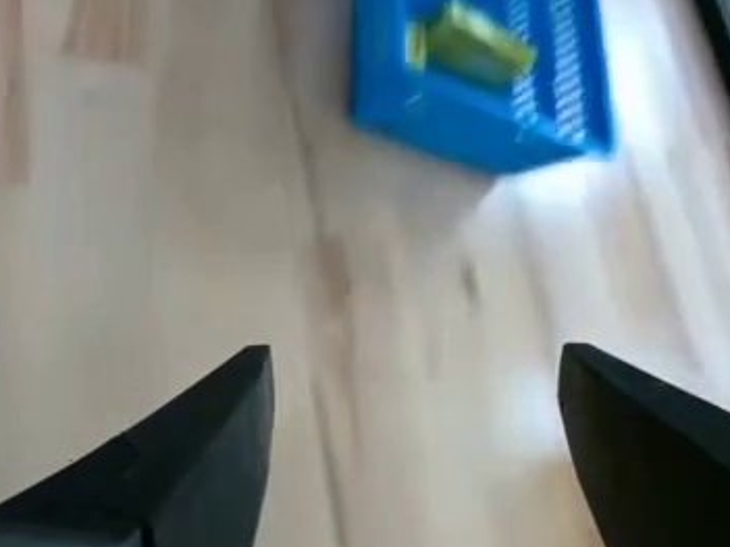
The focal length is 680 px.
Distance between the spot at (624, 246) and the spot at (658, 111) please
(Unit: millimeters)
115
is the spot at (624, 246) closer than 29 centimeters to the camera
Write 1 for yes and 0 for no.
0
